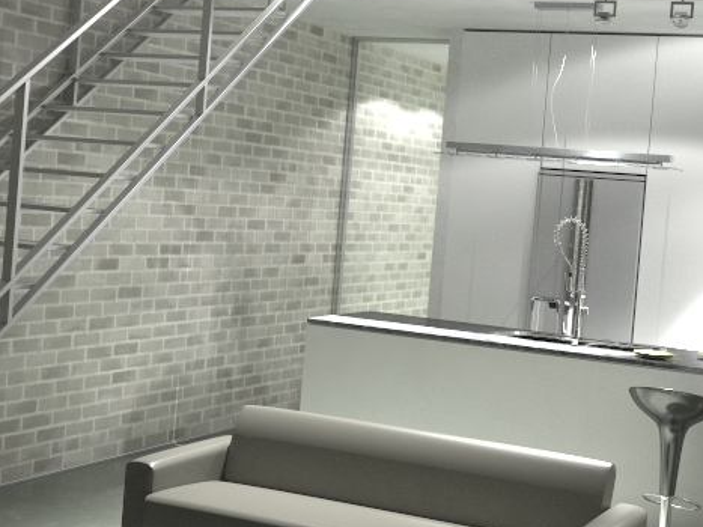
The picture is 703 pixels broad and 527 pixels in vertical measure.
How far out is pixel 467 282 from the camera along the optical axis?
9.63m

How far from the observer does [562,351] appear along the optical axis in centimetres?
737

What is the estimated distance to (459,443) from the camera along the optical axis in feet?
19.3

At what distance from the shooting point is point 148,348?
8.53 m

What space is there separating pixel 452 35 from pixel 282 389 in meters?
2.95

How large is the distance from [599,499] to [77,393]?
3.55 m

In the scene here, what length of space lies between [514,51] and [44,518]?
4.70 metres

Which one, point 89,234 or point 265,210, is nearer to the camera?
point 89,234

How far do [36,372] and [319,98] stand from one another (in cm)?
366

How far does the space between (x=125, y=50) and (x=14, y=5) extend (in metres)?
1.02

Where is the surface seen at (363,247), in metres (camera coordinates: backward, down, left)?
(-10.70, -0.13, -0.10)

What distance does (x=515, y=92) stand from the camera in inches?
372

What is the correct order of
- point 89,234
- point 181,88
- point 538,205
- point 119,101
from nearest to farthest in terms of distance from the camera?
point 89,234 → point 181,88 → point 119,101 → point 538,205

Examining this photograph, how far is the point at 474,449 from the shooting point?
585 cm

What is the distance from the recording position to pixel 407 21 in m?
9.51

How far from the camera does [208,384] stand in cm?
923

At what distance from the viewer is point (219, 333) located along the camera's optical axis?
9.29 metres

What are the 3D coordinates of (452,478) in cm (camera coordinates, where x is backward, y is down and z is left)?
(-582, 93, -44)

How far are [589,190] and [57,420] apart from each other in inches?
152

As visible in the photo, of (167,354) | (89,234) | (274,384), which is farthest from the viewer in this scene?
(274,384)

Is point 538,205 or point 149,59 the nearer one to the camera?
point 149,59

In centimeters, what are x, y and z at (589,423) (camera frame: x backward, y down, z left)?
(-731, 88, -130)

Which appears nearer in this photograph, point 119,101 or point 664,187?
point 119,101
